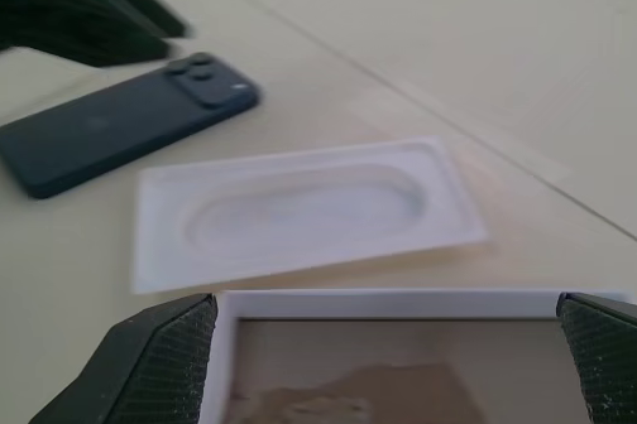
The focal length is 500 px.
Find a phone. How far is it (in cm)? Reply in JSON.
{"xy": [119, 124], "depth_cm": 31.5}
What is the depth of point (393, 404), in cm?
19.7
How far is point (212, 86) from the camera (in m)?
0.34
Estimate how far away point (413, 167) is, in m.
0.30
